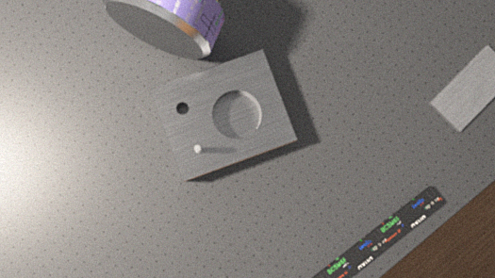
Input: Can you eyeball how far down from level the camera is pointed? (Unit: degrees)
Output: 82°
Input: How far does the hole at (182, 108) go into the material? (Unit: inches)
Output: 0.8 inches
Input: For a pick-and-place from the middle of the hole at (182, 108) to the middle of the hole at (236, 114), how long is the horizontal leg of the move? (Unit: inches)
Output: 1.7 inches
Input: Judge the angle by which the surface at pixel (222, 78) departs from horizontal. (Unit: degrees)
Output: 0°
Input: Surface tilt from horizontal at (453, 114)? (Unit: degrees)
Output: 0°
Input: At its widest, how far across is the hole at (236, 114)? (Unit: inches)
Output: 1.5 inches
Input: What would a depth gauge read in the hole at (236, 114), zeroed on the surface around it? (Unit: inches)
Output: 0.5 inches
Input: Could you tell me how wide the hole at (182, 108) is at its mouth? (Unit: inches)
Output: 0.4 inches
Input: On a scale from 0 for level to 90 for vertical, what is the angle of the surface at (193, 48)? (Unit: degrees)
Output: 90°
